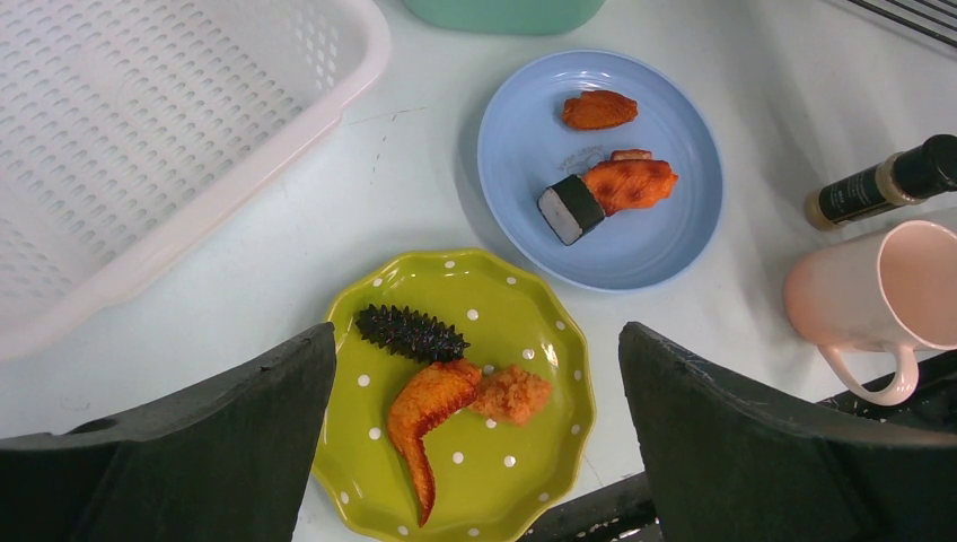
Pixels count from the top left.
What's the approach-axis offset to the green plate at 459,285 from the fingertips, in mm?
133 millimetres

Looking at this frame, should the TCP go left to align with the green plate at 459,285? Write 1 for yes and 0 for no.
1

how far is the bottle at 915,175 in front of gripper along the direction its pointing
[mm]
188 millimetres

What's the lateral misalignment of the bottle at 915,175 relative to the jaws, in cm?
Right 30.8 centimetres

